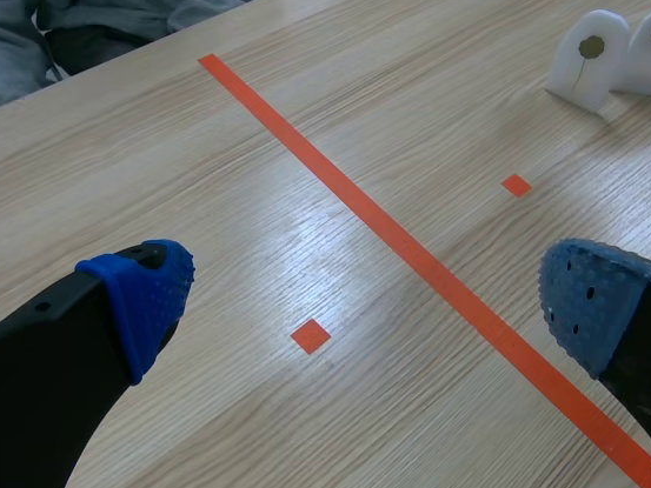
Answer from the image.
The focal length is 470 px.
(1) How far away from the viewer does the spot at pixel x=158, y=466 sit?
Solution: 0.277 m
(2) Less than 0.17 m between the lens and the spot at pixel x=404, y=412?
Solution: no
